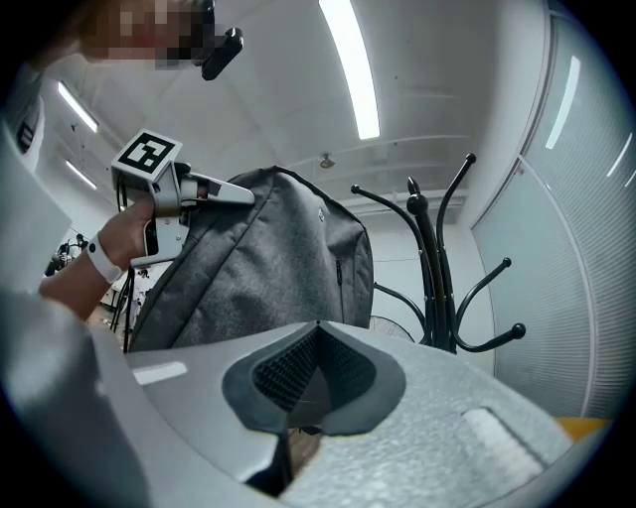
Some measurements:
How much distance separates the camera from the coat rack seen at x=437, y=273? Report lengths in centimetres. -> 16.0 centimetres or so.
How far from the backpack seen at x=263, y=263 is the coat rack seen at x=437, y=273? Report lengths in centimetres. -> About 21.9 centimetres.
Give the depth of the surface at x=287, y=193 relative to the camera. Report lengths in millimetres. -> The surface at x=287, y=193 sits about 245 millimetres away.
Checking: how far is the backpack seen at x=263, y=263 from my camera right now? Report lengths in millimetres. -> Somewhere near 177 millimetres.
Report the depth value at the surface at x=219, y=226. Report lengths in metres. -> It's 0.164 metres away.
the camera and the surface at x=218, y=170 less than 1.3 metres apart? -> no
